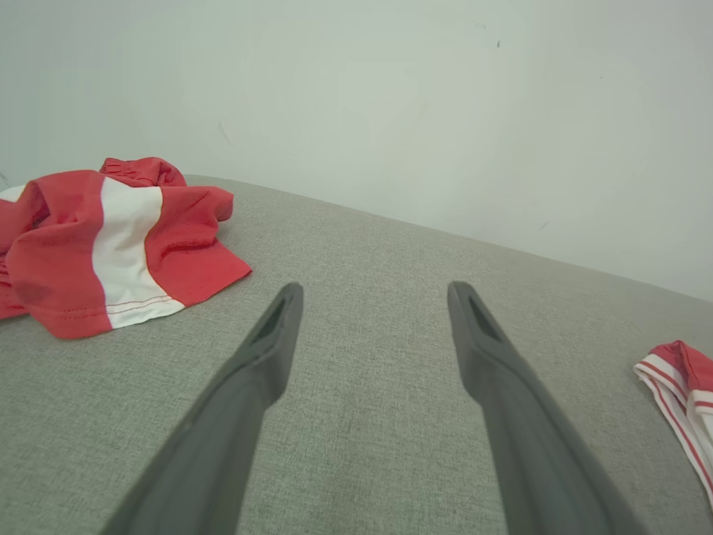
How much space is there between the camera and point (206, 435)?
6.2cm

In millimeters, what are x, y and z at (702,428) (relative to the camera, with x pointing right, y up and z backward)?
(248, -115, -230)

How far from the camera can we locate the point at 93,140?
666 mm

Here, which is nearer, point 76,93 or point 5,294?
point 5,294

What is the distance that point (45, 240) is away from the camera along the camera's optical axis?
0.218 meters

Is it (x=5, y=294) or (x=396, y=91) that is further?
(x=396, y=91)

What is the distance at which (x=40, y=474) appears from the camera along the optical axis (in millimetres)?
161

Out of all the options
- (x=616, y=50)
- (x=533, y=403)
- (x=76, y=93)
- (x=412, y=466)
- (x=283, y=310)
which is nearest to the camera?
(x=533, y=403)

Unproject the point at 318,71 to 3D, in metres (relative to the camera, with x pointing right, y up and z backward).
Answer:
(-0.060, 0.309, -0.574)

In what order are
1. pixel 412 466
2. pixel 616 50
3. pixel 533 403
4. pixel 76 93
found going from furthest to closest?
pixel 76 93, pixel 616 50, pixel 412 466, pixel 533 403

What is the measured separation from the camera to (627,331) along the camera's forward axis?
334mm

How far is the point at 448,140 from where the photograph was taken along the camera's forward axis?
1.948 ft

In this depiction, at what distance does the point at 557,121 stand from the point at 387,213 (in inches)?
12.36

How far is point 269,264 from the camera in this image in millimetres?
317

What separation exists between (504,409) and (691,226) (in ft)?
2.583

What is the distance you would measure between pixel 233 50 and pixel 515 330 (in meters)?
0.584

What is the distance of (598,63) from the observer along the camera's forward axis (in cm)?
52.1

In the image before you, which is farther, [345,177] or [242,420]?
[345,177]

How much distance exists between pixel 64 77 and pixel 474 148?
0.714 m

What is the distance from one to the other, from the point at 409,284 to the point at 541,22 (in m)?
0.472

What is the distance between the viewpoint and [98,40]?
58.8cm

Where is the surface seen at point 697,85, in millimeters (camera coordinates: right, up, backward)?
(524, 283, -511)

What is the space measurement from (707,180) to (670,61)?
0.213m
